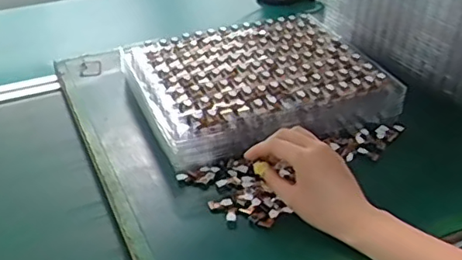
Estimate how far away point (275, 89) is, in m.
0.665
